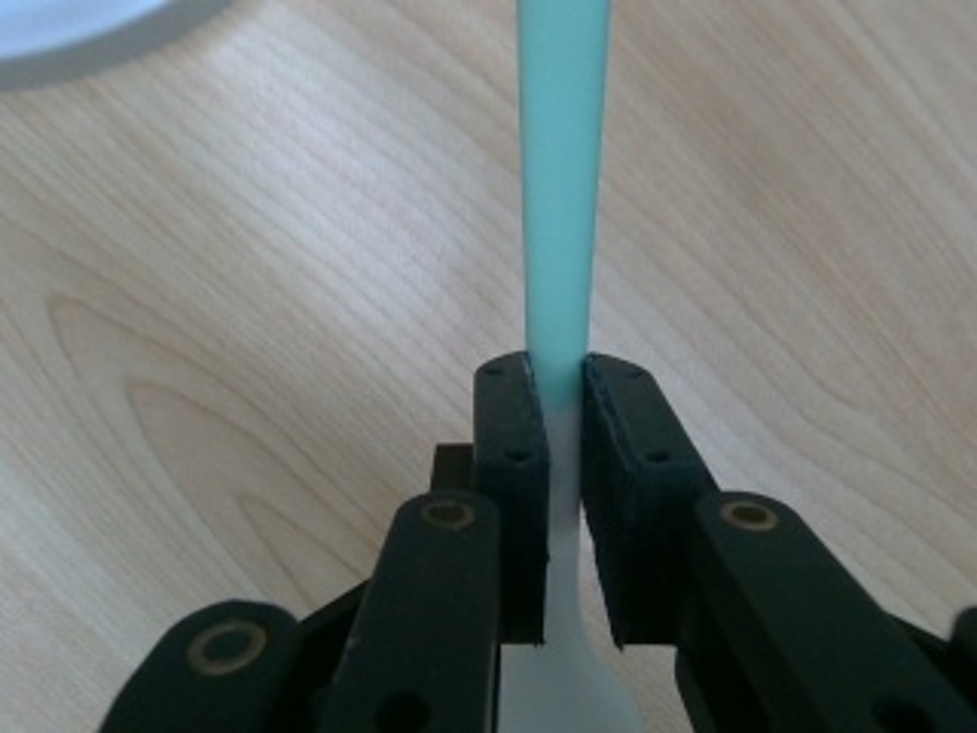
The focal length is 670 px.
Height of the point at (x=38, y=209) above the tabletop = 0.0 inches.
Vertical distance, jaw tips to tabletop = 2.4 inches.
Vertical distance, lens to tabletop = 6.7 inches.
